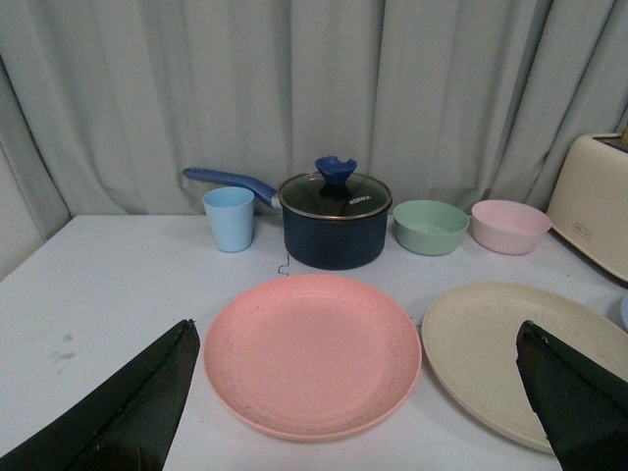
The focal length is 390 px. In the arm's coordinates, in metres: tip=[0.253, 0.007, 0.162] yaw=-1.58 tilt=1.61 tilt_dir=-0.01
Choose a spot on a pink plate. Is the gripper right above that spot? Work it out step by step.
Pink plate: pixel (312, 354)
Going straight down, the gripper lands: below the picture
Gap right in the picture ≈ -0.004 m
Gap up in the picture ≈ 0.247 m
Picture right, in the arm's axes = (cos(yaw), sin(yaw)) = (cos(-1.58), sin(-1.58)) = (-0.009, -1.000)
Picture up, in the arm's axes = (-sin(yaw), cos(yaw)) = (1.000, -0.009)
Move = gap right × picture right + gap up × picture up = -0.004 × (-0.009, -1.000) + 0.247 × (1.000, -0.009) = (0.247, 0.002) m
New position = tip + move = (0.253, 0.007) + (0.247, 0.002) = (0.500, 0.009) m
Length of the move = √(0.247² + 0.002²) = 0.247 m
Lined up (within 0.02 m)? 0.247 ≥ 0.02, so no
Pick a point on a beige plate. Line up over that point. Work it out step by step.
Beige plate: pixel (500, 343)
Going straight down, the gripper lands: below the picture
Gap right in the picture ≈ 0.208 m
Gap up in the picture ≈ 0.255 m
Picture right, in the arm's axes = (cos(yaw), sin(yaw)) = (cos(-1.58), sin(-1.58)) = (-0.009, -1.000)
Picture up, in the arm's axes = (-sin(yaw), cos(yaw)) = (1.000, -0.009)
Move = gap right × picture right + gap up × picture up = 0.208 × (-0.009, -1.000) + 0.255 × (1.000, -0.009) = (0.253, -0.210) m
New position = tip + move = (0.253, 0.007) + (0.253, -0.210) = (0.506, -0.203) m
Length of the move = √(0.253² + (-0.210)²) = 0.329 m
Lined up before the move (within 0.02 m)? 0.329 ≥ 0.02, so no
